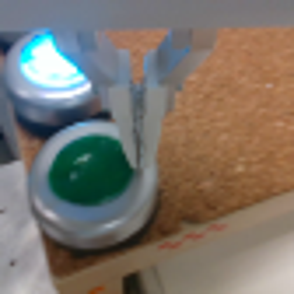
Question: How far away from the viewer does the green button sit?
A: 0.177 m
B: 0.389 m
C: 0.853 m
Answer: A

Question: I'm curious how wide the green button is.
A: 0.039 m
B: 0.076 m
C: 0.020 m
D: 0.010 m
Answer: A

